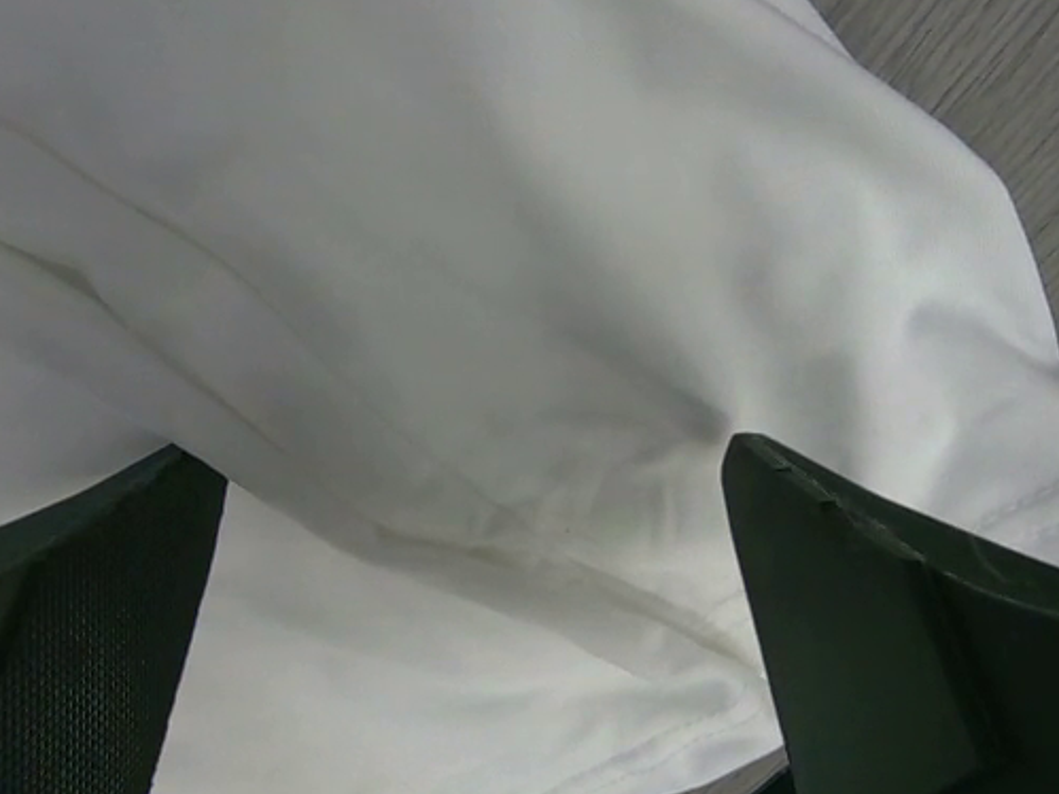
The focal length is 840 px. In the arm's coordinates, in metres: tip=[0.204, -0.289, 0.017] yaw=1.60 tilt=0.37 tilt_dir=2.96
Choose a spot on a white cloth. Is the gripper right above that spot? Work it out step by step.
White cloth: at (429, 177)
Spot straight below the gripper: (481, 438)
Gap right in the picture: about -0.008 m
Gap up in the picture: about 0.049 m
Picture right, in the arm's axes = (cos(yaw), sin(yaw)) = (cos(1.60), sin(1.60)) = (-0.029, 1.000)
Picture up, in the arm's axes = (-sin(yaw), cos(yaw)) = (-1.000, -0.029)
Move = gap right * picture right + gap up * picture up = -0.008 * (-0.029, 1.000) + 0.049 * (-1.000, -0.029) = (-0.049, -0.009) m
New position = tip + move = (0.204, -0.289) + (-0.049, -0.009) = (0.155, -0.298) m
Distance to move = sqrt((-0.049)^2 + (-0.009)^2) = 0.050 m
Lined up (within 0.02 m)? 0.050 >= 0.02, so no
